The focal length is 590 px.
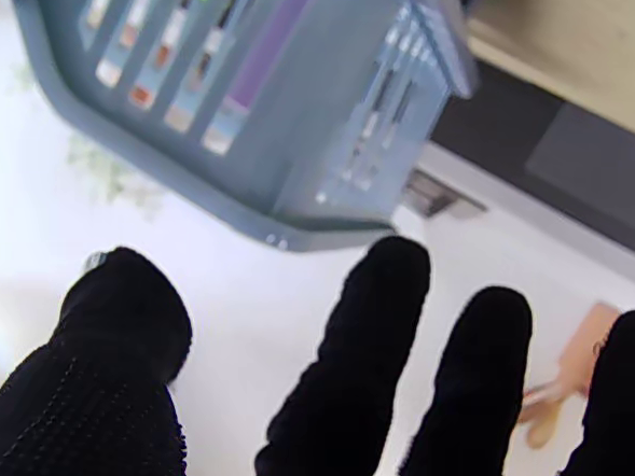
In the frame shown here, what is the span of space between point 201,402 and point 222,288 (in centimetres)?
15.3

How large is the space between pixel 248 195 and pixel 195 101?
0.154 feet

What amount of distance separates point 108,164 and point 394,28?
0.71 meters

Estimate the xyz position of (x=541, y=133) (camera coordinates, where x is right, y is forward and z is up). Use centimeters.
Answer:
(23.4, 60.6, 10.8)

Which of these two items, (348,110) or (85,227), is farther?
(85,227)

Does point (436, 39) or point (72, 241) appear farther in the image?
point (72, 241)

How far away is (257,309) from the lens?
76.9 centimetres

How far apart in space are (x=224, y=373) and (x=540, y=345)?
0.40 metres

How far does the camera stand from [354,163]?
1.083 feet

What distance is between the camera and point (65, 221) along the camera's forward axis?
3.043 feet

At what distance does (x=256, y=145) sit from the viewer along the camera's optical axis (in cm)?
26.3

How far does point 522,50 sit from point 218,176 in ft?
1.14

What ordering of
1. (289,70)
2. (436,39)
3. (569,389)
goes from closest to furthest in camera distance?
(289,70)
(436,39)
(569,389)

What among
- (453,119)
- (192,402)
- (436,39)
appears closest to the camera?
(436,39)

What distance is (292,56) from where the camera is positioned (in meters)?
0.26

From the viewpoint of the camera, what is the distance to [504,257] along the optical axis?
1.988 feet

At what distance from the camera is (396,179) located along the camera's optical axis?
44.8 cm

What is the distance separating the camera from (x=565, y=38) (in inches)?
16.42

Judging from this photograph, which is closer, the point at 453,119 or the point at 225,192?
the point at 225,192

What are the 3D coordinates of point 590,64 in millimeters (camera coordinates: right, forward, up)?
(204, 436, 129)

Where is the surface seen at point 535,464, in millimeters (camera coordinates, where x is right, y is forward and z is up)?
(220, 559, -229)

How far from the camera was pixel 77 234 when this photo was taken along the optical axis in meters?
0.92

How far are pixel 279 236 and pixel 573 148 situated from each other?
0.43 metres
